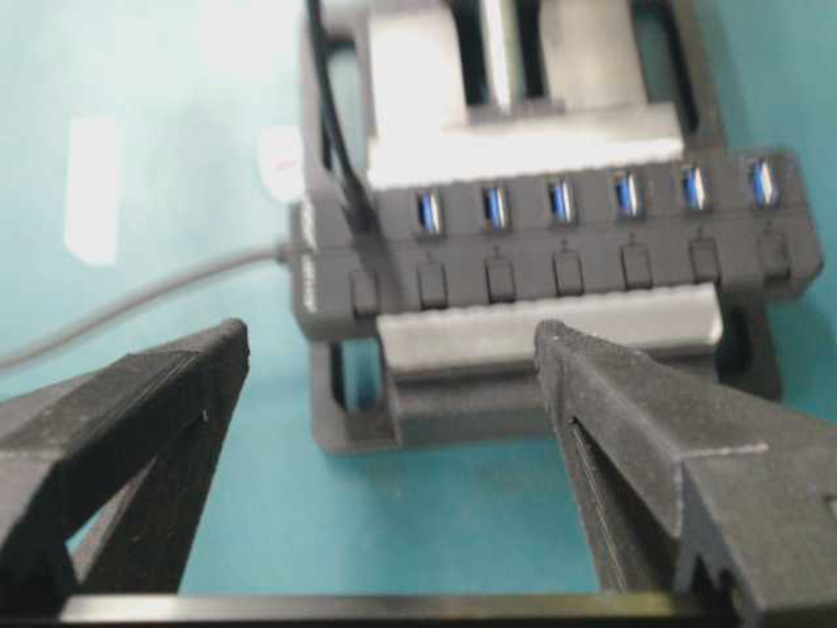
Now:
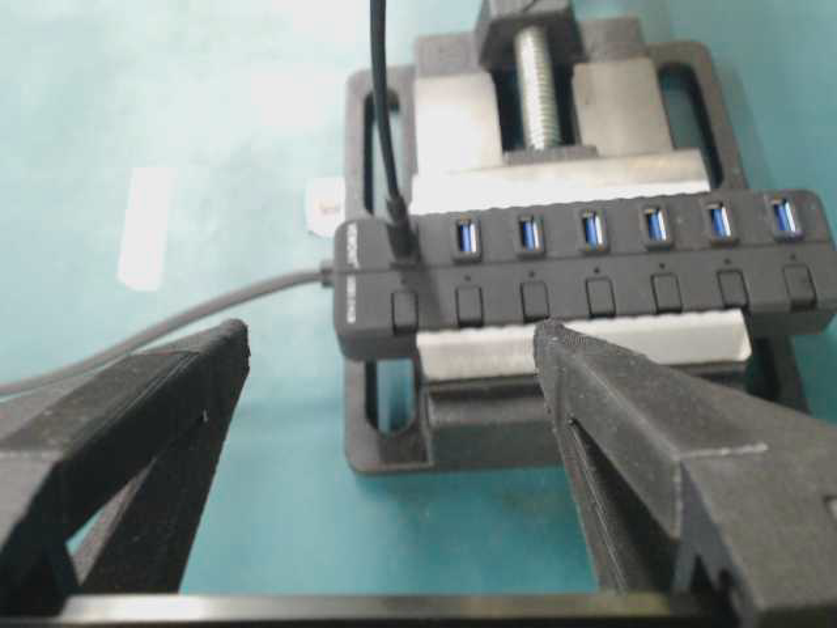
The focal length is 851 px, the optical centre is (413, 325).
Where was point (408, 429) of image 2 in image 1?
[376, 410]
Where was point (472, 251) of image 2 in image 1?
[434, 226]
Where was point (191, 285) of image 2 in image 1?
[144, 256]
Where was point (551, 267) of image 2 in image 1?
[516, 242]
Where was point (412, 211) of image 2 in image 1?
[371, 179]
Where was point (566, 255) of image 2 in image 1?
[533, 228]
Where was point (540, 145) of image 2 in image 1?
[505, 98]
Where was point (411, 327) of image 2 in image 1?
[372, 311]
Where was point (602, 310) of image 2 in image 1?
[570, 289]
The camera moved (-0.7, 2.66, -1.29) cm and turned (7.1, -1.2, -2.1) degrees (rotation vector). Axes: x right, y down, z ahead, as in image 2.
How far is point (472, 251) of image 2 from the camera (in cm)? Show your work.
Match in image 1: (434, 226)
Lens distortion: small
Without the rotation = (434, 226) rotated by (-7.1, 1.2, 2.1) degrees = (453, 333)
Parallax in y = 333 - 251 = 82 px
Pixels from centre = 333 - 325 = 8 px
Depth = (focal length · move down - pixels from centre · move ahead) / parallax = (851 · 2.66 - 8 · (-1.29)) / 82 = (2263.66 - (-10.32)) / 82 = 2273.98 / 82 = 27.7 cm
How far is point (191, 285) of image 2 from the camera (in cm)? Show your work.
Match in image 1: (144, 256)
Lens distortion: small
Without the rotation = (144, 256) rotated by (-7.1, 1.2, 2.1) degrees = (165, 352)
Parallax in y = 352 - 285 = 67 px
Pixels from centre = 352 - 325 = 27 px
Depth = (focal length · move down - pixels from centre · move ahead) / parallax = (851 · 2.66 - 27 · (-1.29)) / 67 = (2263.66 - (-34.83)) / 67 = 2298.49 / 67 = 34.3 cm
